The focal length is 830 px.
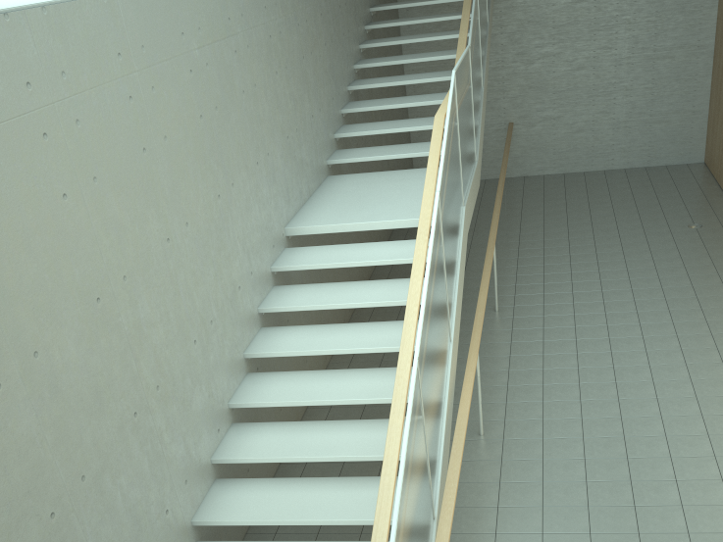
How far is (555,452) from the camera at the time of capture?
6441mm

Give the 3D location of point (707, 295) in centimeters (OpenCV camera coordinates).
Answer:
(370, 25, 900)

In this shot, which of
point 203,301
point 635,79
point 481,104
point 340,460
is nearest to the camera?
point 340,460

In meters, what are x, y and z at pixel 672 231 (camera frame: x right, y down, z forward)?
(4.01, -0.49, 11.09)

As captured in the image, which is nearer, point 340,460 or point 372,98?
point 340,460

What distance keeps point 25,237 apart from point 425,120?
6361 mm

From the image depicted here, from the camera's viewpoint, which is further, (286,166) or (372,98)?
(372,98)

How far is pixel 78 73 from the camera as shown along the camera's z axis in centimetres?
449

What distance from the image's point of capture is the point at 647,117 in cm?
1403

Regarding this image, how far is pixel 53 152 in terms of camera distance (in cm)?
417

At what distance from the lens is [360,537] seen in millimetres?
5703

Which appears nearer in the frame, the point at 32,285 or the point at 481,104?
the point at 32,285

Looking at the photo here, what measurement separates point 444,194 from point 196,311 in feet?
6.05

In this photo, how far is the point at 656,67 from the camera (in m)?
13.8

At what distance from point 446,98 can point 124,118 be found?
344 centimetres

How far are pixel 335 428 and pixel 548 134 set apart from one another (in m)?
9.86

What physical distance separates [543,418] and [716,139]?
25.6 feet

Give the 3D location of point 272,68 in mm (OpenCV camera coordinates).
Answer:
(-724, -1600, 7601)

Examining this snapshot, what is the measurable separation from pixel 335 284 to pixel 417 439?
2.81m

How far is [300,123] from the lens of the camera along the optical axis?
8.31 m

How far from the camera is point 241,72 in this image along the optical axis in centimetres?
684

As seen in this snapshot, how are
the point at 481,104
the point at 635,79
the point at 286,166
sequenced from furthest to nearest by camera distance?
the point at 635,79
the point at 481,104
the point at 286,166

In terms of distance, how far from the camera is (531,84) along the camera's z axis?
46.6 ft
